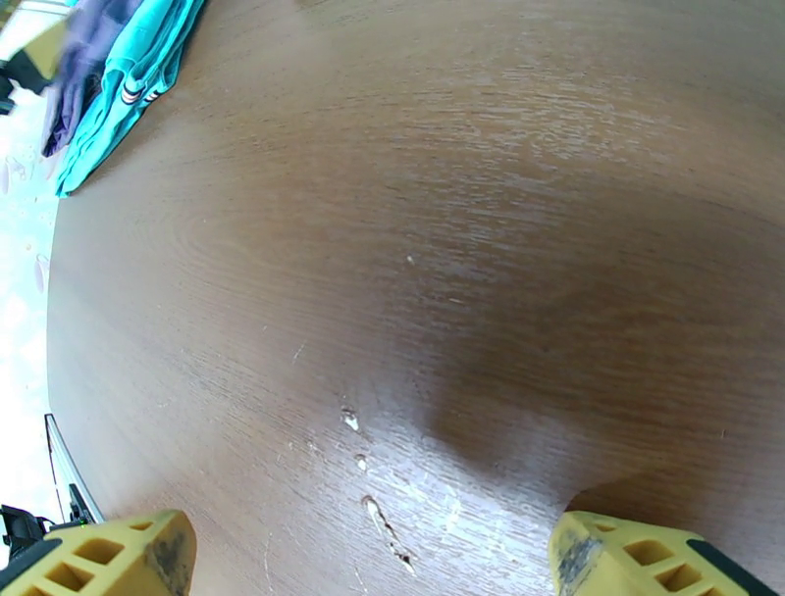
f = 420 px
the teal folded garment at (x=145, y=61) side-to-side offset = left by 15.7cm
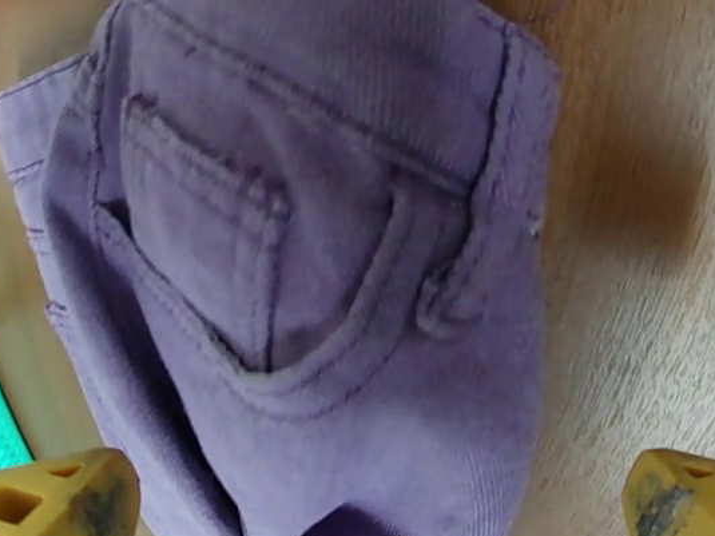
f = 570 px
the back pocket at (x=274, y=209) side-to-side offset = left by 2.4cm
